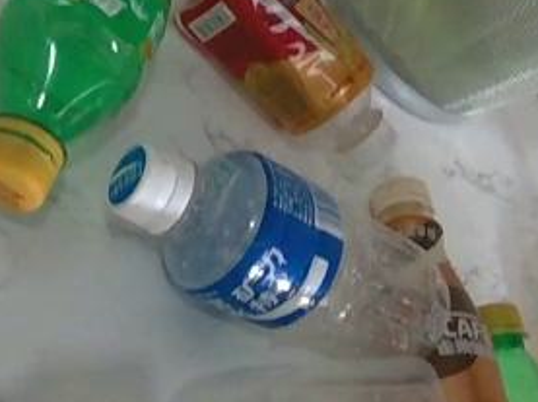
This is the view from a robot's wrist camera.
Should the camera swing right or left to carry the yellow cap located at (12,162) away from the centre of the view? Right.
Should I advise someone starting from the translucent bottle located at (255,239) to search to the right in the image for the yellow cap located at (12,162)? No.
